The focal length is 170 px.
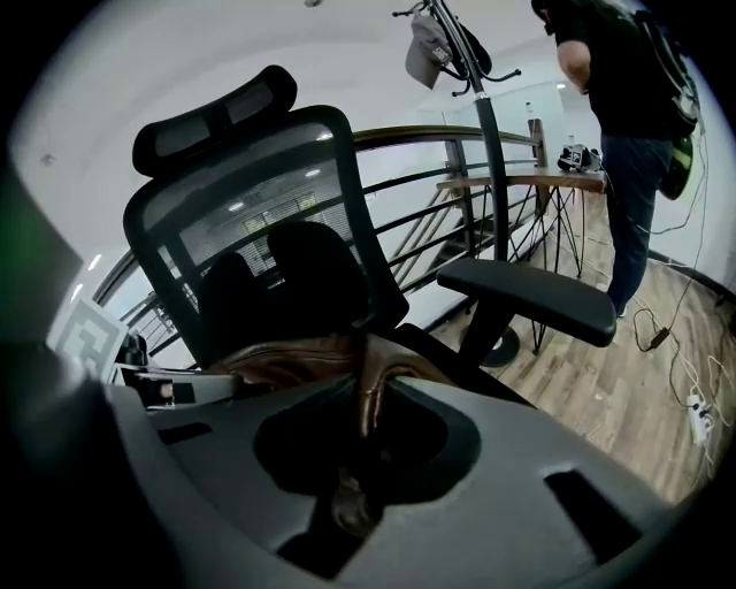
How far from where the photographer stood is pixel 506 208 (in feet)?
1.37

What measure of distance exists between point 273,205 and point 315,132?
0.573ft

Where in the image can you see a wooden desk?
[519, 182]

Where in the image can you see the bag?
(300, 361)

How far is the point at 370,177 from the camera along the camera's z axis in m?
0.69

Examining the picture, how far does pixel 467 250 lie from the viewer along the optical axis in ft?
3.42

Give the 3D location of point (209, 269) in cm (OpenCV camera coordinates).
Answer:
(-28.5, -3.4, 24.5)

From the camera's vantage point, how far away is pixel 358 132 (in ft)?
1.75

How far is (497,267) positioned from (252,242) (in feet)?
1.30

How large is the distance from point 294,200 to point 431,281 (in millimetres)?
927

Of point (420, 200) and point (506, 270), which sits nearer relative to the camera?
point (506, 270)

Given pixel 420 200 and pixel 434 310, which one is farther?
pixel 434 310

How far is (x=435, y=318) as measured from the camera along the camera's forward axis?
0.91 meters

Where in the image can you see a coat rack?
(488, 129)

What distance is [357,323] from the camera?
0.35 metres

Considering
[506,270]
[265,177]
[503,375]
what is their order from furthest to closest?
[503,375], [265,177], [506,270]

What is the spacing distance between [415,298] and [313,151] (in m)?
0.92

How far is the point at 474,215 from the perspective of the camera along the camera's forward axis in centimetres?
93.7

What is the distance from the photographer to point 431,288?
104.5 cm

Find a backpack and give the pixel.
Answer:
(680, 88)

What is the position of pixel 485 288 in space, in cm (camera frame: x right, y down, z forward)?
(14.7, -0.1, 19.5)
